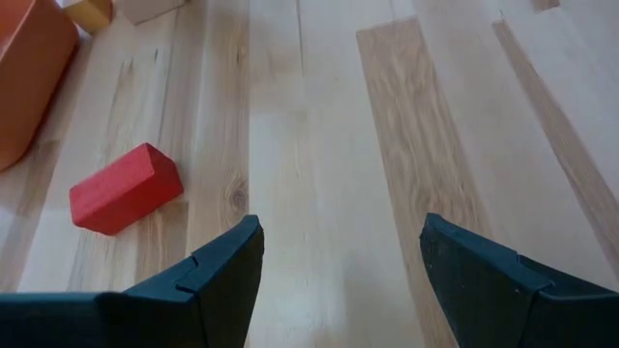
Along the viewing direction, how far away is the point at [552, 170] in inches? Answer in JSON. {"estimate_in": 6.6}
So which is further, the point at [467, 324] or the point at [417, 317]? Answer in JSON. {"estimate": "point at [417, 317]"}
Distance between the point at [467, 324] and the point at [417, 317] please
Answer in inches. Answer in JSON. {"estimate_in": 3.2}
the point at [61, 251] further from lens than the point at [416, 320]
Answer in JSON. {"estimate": true}
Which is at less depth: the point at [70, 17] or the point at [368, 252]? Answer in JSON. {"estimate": "point at [368, 252]"}
